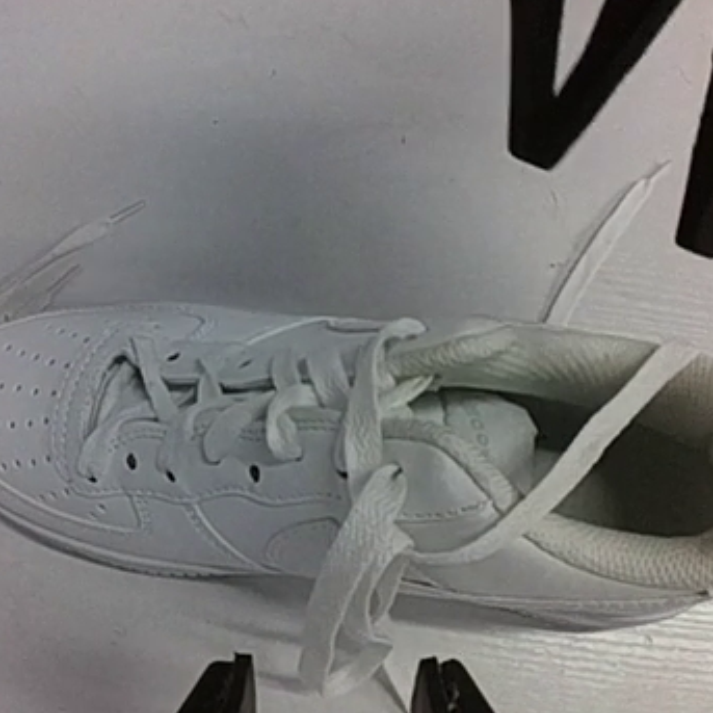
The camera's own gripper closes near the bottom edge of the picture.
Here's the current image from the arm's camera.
axial distance tip to the shoe at pixel (560, 474)	6cm.
the shoe at pixel (560, 474) side relative to gripper (left/right)	Right.
